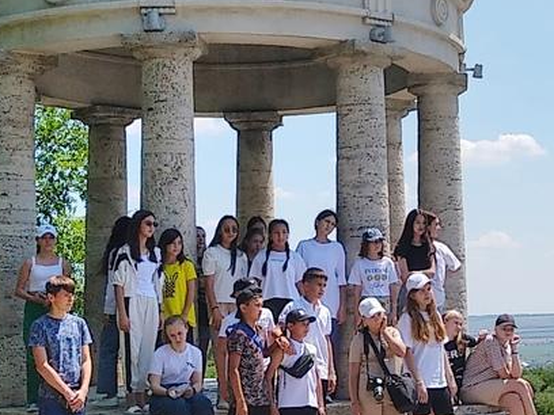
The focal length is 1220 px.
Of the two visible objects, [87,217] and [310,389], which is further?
[87,217]

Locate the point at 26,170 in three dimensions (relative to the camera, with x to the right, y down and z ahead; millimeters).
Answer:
(-2580, -393, 12976)

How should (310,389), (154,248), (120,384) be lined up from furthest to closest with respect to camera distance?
(120,384) → (154,248) → (310,389)

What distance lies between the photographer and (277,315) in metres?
11.5

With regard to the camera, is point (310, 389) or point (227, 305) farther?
point (227, 305)

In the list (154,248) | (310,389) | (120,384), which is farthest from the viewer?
(120,384)

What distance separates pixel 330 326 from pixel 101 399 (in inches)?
129

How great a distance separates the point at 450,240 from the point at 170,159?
3897 millimetres

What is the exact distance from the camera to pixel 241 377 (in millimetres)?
9816

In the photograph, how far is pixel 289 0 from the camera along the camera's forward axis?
1218cm

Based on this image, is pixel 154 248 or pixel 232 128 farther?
pixel 232 128

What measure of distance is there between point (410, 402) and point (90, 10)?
508 centimetres

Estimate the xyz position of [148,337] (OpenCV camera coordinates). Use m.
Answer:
(-1.16, 1.18, 11.35)

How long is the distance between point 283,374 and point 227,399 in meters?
0.76

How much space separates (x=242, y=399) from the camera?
31.9 ft

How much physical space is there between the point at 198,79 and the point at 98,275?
329cm

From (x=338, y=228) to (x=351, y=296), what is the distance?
1270 mm

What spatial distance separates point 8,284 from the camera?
12803 millimetres

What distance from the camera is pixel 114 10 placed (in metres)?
12.1

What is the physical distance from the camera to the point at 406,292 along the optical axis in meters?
10.5

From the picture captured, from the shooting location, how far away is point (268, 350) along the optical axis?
9.90m

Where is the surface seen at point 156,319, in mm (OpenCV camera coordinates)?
(-1092, 1027, 11431)

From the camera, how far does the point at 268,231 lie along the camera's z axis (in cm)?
1241
